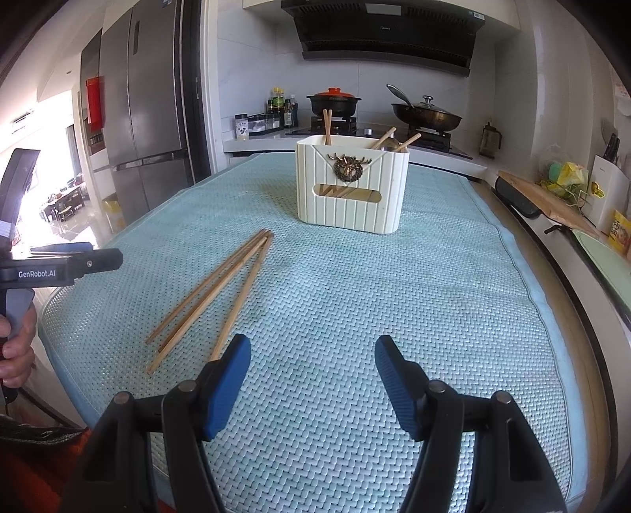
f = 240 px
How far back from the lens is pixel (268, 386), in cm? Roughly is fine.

About 17cm.

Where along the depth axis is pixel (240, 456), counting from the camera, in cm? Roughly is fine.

About 12cm.

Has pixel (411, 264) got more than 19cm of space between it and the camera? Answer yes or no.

Yes.

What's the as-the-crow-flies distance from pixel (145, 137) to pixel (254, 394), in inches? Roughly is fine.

About 52in.

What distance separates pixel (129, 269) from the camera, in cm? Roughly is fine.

About 29cm.

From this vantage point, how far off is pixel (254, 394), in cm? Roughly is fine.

About 16cm.

